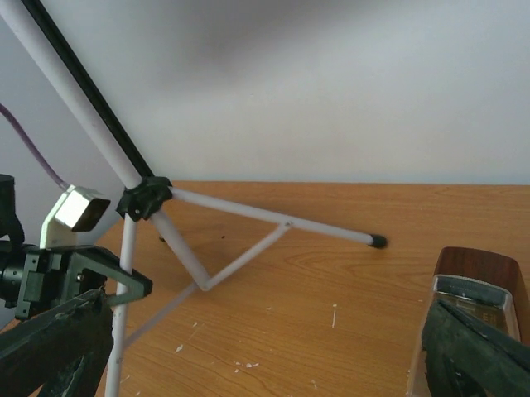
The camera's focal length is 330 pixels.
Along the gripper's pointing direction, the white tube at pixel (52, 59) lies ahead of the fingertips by 222 millimetres.
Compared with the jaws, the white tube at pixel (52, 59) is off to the left.
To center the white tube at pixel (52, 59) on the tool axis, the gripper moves 185 millimetres left and 50 millimetres up.
